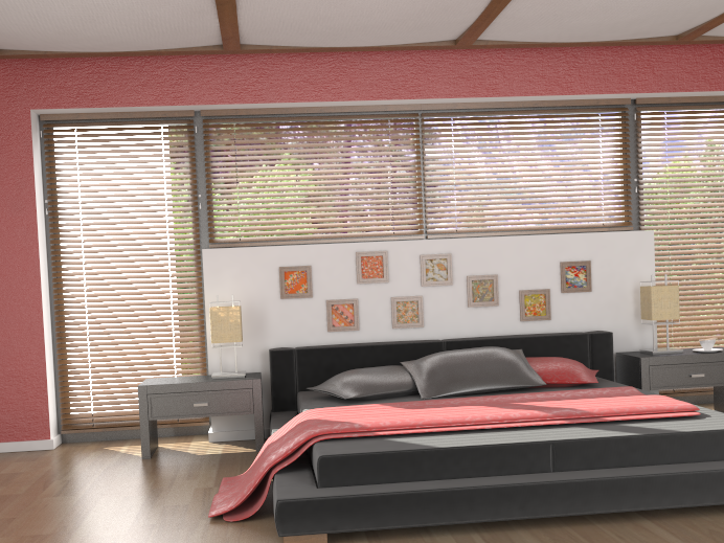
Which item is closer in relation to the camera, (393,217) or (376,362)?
(376,362)

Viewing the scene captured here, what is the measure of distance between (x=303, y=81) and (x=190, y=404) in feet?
7.05

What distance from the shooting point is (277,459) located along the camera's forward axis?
383 cm

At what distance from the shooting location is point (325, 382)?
521cm

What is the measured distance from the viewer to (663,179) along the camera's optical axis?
20.9 feet

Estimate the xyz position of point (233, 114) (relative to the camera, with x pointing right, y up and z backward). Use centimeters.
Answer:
(-82, 101, -603)

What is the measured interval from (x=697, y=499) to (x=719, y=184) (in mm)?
3429

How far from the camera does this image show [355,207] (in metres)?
6.13

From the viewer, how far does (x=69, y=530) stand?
375 cm

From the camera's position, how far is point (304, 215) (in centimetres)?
609

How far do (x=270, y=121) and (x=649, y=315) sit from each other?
2718 millimetres

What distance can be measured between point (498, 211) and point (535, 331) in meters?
0.85

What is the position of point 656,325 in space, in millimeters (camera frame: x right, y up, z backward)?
(1919, -356, -6045)

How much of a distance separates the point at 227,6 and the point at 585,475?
2.86 meters

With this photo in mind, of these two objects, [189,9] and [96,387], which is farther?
[96,387]

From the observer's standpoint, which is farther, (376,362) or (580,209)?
(580,209)

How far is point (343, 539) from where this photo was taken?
136 inches

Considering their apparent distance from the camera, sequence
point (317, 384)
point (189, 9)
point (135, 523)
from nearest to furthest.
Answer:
point (135, 523)
point (189, 9)
point (317, 384)

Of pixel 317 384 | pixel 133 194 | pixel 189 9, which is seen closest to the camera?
pixel 189 9

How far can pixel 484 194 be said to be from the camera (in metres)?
6.21

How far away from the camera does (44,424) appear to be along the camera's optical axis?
18.8ft

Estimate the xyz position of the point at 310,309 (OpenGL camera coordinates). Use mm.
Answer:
(-324, -237, -5806)

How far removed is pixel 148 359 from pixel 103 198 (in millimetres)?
1079
